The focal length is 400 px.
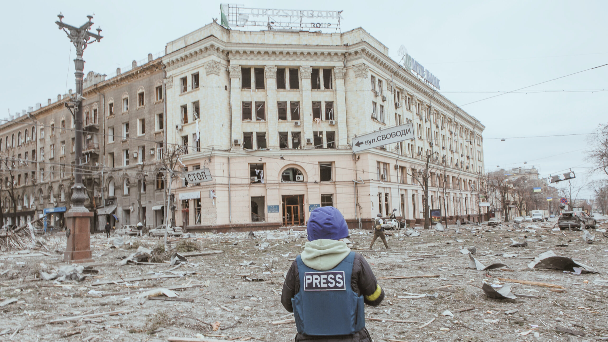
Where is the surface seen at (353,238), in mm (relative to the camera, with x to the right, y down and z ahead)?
(3043, 4173, 24734)

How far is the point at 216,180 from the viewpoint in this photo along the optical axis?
3347 cm

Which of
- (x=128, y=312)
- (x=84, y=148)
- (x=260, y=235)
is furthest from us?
(x=84, y=148)

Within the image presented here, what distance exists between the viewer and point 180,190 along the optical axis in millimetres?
35750

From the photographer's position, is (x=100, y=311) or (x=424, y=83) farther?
(x=424, y=83)

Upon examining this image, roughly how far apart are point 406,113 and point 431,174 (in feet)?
25.2

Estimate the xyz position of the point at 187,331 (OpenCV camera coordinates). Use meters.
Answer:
(-1.61, 2.21, 5.51)

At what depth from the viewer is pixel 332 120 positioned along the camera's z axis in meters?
36.4

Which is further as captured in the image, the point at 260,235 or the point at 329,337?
the point at 260,235

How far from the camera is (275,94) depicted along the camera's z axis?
117ft

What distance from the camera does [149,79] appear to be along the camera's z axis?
39406 mm

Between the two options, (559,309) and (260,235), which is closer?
(559,309)

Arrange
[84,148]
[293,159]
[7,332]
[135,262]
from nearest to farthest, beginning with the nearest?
[7,332] → [135,262] → [293,159] → [84,148]

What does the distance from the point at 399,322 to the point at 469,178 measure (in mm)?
63294

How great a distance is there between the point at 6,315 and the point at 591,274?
11361 millimetres

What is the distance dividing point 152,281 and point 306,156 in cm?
2625

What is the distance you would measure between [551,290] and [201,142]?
30.7 metres

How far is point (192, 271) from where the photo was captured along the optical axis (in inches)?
435

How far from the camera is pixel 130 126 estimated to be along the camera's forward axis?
41.0 m

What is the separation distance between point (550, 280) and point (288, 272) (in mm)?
7597

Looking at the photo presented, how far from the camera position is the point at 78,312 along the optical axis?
21.7 feet

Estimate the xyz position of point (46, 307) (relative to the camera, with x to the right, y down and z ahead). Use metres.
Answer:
(-4.51, 2.39, 7.00)

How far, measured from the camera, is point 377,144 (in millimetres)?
14484
